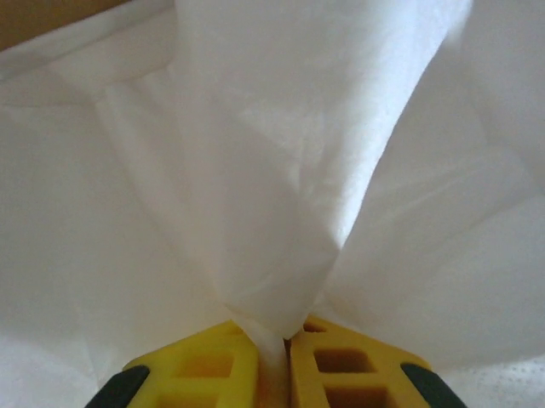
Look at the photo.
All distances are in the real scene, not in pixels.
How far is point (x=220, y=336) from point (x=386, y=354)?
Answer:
4 centimeters
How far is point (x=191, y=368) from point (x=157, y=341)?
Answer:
4 centimeters
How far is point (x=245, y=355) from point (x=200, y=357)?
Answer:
1 centimeter
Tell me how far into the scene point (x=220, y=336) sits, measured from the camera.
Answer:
8 centimeters
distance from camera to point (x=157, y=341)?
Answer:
11 centimeters
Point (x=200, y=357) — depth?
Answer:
7 centimeters
